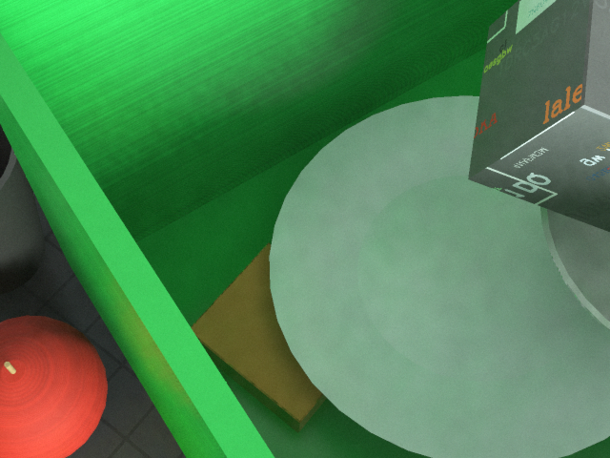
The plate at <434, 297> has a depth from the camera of 44 cm.
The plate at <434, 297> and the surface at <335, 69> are 13 cm apart.
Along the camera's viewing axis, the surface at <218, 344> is 43 cm out.
